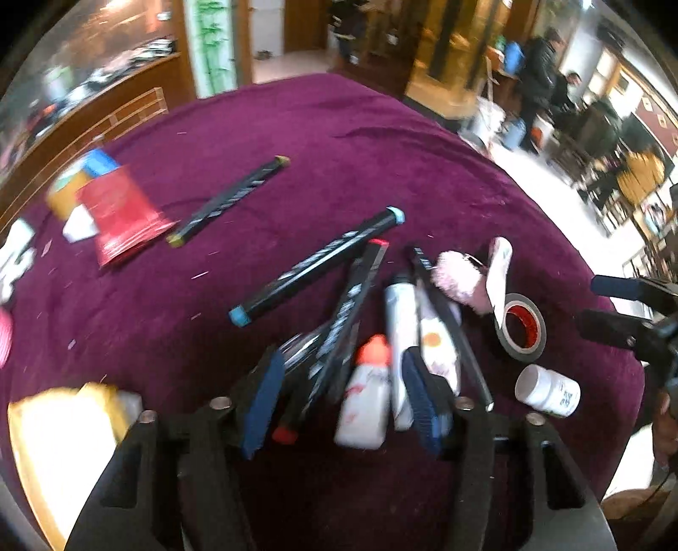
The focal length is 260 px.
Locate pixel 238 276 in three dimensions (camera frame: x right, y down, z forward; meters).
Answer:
(-0.079, -0.008, 0.191)

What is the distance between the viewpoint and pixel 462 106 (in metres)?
1.555

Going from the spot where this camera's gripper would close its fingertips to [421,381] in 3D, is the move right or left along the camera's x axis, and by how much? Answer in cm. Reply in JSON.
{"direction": "right", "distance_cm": 2.9}

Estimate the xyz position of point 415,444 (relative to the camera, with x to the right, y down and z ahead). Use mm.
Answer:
(49, 103, 142)

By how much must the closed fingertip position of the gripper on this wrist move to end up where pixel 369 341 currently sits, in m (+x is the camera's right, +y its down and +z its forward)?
(0.020, 0.003, 0.044)

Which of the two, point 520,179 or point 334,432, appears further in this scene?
point 520,179

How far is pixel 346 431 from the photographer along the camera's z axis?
124 millimetres

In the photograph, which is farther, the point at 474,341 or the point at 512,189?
the point at 512,189

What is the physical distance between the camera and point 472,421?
0.204 feet

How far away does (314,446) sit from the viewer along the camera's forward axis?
139 millimetres

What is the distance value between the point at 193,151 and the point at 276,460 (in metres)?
0.359

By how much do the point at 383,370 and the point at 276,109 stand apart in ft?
1.321

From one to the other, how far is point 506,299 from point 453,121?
7.097ft

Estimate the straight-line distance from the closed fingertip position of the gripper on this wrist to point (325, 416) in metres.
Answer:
0.051

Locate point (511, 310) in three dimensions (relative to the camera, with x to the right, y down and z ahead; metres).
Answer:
(0.144, 0.020, 0.184)

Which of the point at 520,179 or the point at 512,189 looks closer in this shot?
the point at 512,189

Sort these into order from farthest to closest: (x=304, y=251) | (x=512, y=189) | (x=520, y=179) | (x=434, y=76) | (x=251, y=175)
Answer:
(x=520, y=179)
(x=434, y=76)
(x=512, y=189)
(x=251, y=175)
(x=304, y=251)

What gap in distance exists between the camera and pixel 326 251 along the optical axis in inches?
7.20

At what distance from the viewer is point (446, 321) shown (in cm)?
16.6

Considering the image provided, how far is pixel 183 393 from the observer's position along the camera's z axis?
144 mm

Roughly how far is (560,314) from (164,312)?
0.363 meters

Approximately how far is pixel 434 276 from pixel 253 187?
0.189 meters

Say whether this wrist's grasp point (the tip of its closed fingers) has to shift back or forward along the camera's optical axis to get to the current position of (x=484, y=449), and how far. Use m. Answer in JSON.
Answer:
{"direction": "back", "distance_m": 0.080}

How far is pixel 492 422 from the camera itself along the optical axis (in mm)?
64

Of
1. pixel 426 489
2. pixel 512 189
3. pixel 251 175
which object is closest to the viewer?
pixel 426 489

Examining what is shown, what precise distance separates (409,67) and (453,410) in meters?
2.918

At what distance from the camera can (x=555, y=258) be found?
228 millimetres
